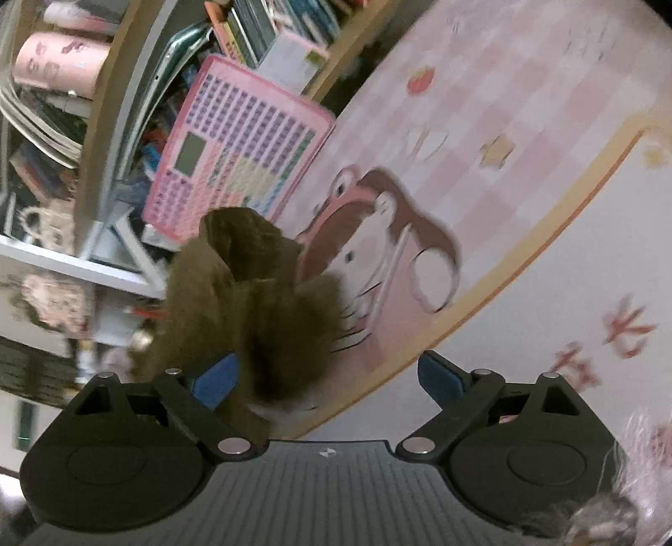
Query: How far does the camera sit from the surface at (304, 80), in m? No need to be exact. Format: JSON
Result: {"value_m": 0.38}
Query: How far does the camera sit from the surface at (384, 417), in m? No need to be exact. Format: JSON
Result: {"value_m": 0.20}
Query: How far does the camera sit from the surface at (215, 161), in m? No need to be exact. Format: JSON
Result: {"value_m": 0.42}
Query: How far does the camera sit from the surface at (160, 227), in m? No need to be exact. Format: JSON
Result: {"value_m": 0.49}
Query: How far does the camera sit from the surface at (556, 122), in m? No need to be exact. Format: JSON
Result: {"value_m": 0.14}
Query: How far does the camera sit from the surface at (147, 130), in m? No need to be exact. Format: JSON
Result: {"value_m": 0.42}
